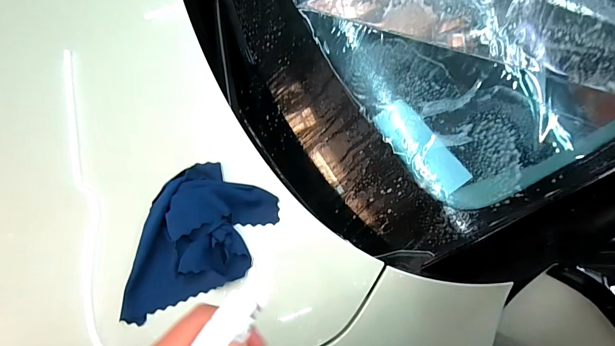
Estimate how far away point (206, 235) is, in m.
0.421
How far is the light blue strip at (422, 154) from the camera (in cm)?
42.2
